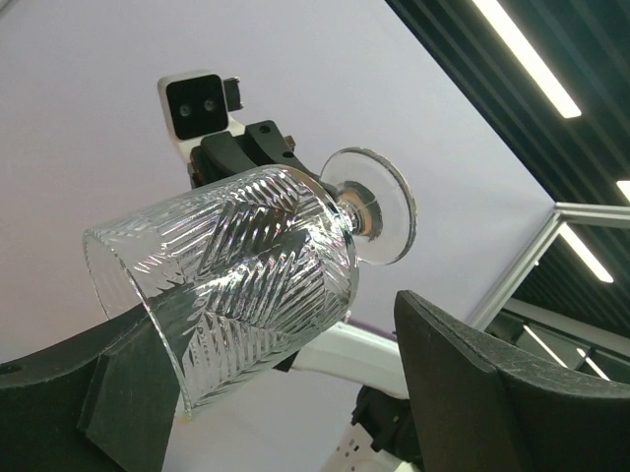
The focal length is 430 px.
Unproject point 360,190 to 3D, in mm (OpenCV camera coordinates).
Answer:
(20, -20, 188)

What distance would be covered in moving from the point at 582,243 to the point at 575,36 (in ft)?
6.608

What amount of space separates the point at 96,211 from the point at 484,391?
0.726 m

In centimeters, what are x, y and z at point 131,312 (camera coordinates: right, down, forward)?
(-4.7, 1.9, 10.5)

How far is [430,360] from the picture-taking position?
0.110 meters

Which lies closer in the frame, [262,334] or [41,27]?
[262,334]

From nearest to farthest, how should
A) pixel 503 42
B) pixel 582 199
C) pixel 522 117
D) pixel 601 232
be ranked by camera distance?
pixel 503 42 → pixel 522 117 → pixel 582 199 → pixel 601 232

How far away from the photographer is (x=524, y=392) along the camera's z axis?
0.216ft

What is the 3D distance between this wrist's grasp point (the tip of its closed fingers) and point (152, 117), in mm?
641

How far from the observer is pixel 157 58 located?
683 millimetres

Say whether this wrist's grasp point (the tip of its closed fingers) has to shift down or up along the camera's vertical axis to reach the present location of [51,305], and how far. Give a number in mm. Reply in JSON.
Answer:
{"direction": "down", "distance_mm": 95}

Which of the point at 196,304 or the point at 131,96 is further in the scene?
the point at 131,96

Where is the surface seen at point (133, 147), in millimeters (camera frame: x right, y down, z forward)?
(-302, -148, 690)

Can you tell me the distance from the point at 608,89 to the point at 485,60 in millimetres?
640

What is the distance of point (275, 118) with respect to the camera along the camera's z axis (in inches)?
29.64

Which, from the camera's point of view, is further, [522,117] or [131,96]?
[522,117]

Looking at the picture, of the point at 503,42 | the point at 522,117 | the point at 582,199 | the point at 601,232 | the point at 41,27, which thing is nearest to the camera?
the point at 41,27

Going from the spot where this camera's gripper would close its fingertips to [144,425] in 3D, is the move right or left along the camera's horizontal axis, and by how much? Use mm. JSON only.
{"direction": "left", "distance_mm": 33}

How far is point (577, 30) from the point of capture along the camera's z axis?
190.6 cm

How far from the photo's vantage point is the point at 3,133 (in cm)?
62.9

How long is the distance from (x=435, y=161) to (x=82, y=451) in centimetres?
85.9

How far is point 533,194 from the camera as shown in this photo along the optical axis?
0.946 meters

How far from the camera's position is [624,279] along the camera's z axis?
3467 mm

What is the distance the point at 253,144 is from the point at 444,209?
2.210 ft

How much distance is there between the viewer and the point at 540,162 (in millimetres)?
2882

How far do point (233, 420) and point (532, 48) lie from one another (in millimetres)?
2194

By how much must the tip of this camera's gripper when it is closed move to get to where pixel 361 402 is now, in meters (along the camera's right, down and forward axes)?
(0.067, 0.192, 0.392)
